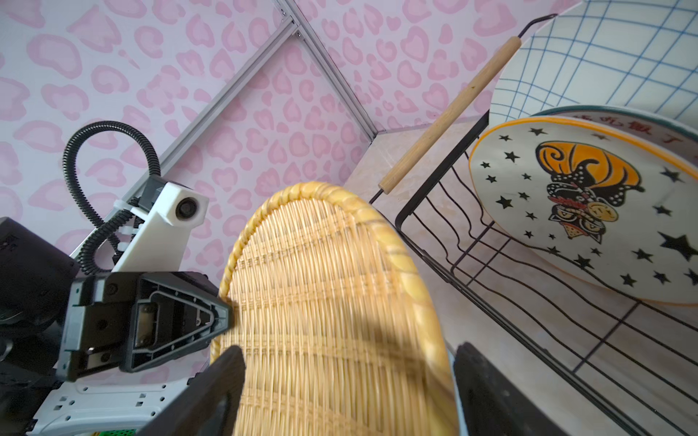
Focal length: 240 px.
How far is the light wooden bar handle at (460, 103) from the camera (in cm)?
29.3
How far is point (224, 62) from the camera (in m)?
0.625
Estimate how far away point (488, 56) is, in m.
0.489
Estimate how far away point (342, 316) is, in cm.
11.4
